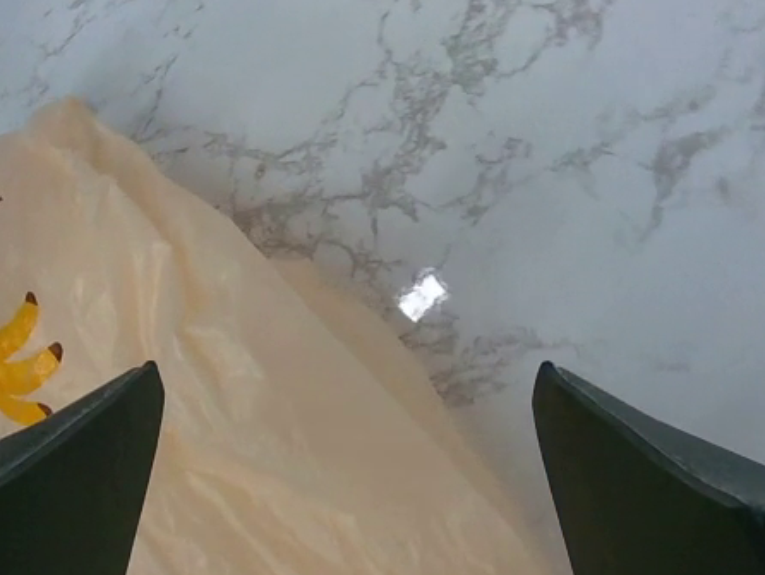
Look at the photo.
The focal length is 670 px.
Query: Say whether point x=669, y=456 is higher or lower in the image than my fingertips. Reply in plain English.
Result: In the image, point x=669, y=456 appears lower than the fingertips.
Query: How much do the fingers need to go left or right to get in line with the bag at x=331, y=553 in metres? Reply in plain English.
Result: Just about 0.005 m to the left.
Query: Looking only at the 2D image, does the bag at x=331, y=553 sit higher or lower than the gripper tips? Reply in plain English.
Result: In the 2D image, the bag at x=331, y=553 appears lower than the gripper tips.
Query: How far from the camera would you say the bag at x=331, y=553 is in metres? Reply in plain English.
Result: 0.219 m, roughly.
